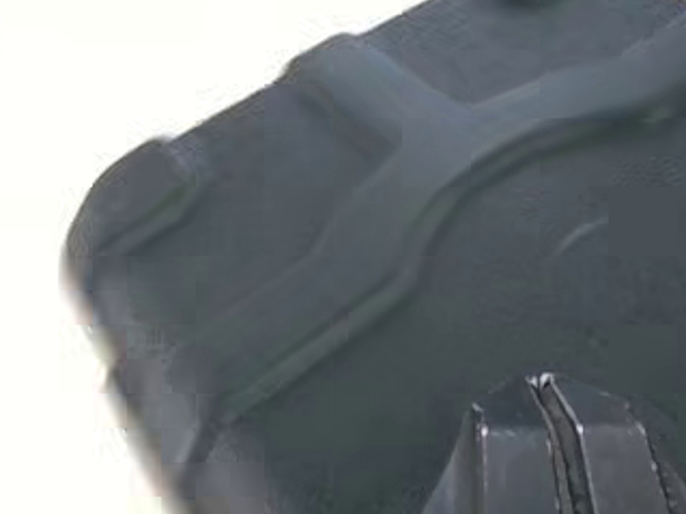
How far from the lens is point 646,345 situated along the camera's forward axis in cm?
11.2

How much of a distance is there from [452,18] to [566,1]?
24 mm

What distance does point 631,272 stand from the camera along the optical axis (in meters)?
0.122

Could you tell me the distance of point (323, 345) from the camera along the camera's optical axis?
12.7 cm

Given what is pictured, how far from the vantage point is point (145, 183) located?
17.7 centimetres

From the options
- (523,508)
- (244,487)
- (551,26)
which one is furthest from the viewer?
(551,26)

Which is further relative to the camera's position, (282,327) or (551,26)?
(551,26)

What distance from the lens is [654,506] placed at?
64 mm

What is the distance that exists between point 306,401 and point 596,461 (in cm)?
5.9

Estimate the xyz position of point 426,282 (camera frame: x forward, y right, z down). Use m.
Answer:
(0.129, 0.013, 0.004)

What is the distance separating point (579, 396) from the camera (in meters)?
0.088

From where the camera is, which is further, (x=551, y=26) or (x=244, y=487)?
(x=551, y=26)

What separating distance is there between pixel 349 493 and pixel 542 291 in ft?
0.134

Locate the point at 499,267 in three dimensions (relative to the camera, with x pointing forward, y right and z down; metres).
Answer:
(0.128, 0.024, 0.002)

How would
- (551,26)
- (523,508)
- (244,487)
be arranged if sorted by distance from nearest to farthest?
(523,508), (244,487), (551,26)

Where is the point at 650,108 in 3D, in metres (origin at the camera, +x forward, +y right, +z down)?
(0.146, 0.053, -0.026)

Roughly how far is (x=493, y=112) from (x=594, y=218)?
34 millimetres

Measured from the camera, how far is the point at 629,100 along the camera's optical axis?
5.86 inches

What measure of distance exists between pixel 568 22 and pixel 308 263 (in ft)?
0.255

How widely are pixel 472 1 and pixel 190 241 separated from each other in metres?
0.083

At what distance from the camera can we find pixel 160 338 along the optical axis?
14.4cm

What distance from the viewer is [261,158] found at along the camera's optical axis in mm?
170
